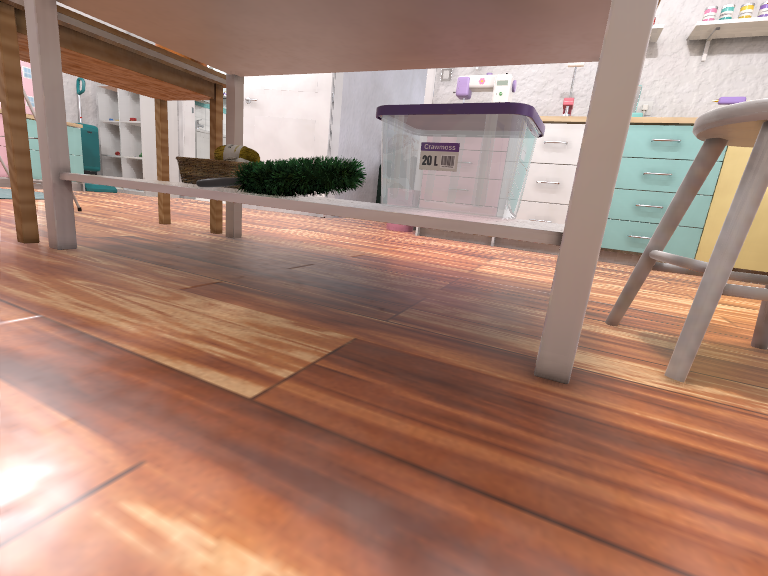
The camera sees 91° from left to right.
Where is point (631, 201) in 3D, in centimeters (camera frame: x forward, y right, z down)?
(213.0, 138.7, -48.5)

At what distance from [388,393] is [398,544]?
218mm

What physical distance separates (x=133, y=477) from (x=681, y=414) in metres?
0.639

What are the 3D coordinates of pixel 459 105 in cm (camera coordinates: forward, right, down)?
(86.9, 17.3, -41.7)

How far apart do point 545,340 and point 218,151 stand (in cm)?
118.9

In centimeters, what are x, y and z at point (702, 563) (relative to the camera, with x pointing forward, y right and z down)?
(28.6, 24.0, 20.8)

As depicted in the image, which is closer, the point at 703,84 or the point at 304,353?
the point at 304,353

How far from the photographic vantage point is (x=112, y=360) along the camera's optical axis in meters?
0.498

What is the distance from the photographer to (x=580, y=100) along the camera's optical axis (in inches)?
100.85

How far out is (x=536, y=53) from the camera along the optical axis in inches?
40.31

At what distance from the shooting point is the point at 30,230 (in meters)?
1.142

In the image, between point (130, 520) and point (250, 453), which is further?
point (250, 453)

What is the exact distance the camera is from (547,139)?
2.254 metres

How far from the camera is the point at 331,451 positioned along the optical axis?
0.367 meters

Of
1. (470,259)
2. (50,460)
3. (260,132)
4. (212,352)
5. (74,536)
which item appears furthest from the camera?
(260,132)

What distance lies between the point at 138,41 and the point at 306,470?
1.568 meters

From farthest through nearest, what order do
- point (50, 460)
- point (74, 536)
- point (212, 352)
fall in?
point (212, 352), point (50, 460), point (74, 536)

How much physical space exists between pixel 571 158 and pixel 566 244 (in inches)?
79.01

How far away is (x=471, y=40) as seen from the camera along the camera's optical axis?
3.234 ft

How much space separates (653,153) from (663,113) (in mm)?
583

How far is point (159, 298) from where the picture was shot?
0.765 metres

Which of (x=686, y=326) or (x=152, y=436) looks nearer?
(x=152, y=436)

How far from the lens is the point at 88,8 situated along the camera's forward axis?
103.6cm
